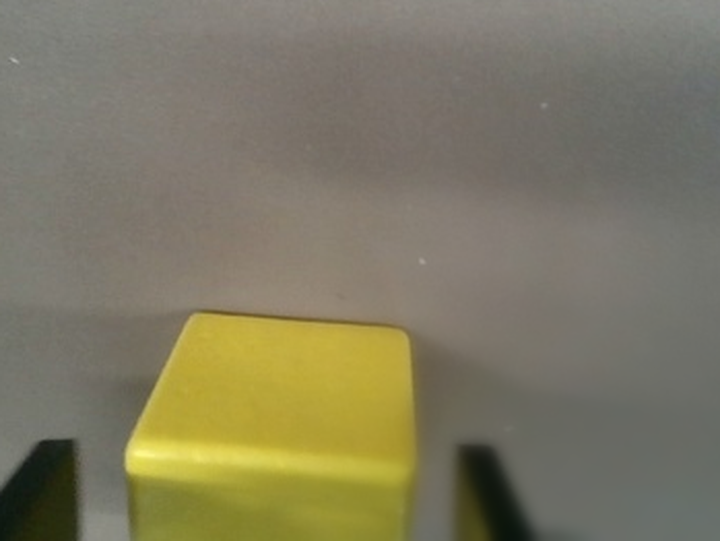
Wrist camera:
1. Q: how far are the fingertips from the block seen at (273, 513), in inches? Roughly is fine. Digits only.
1
